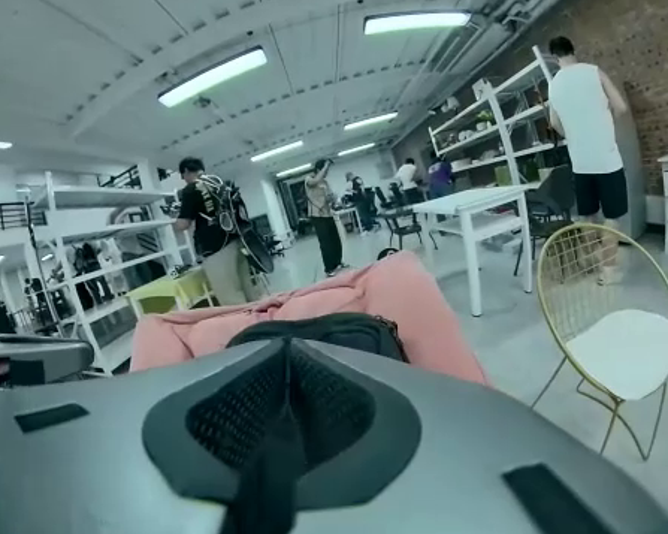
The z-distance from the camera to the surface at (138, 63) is 109 centimeters.
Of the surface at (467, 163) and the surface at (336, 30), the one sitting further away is the surface at (467, 163).
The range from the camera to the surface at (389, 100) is 415 centimeters.
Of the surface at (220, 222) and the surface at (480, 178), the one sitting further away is the surface at (480, 178).
